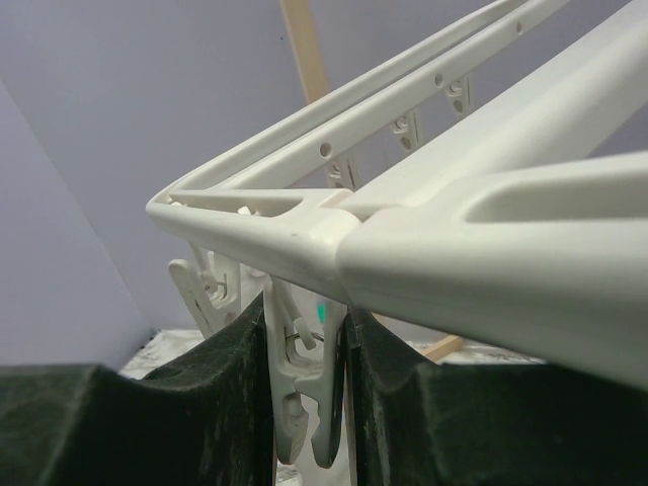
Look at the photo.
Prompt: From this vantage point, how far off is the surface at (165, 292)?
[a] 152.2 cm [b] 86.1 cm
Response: b

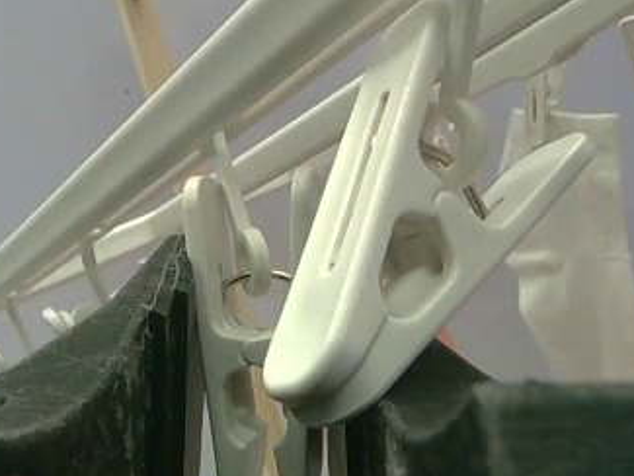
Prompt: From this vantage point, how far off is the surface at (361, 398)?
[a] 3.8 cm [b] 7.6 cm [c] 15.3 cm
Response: b

